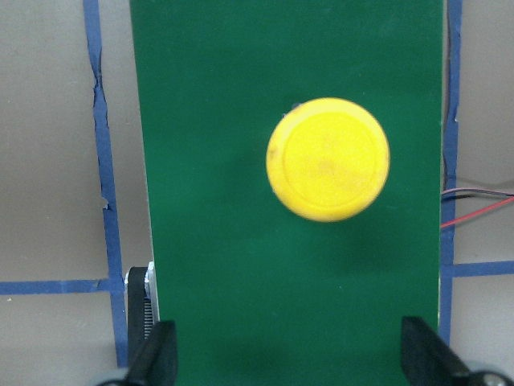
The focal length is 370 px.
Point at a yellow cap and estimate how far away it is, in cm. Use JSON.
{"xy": [328, 158], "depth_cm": 15.2}
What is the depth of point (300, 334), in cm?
20.0
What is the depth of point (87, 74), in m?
0.251
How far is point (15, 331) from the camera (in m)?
0.277
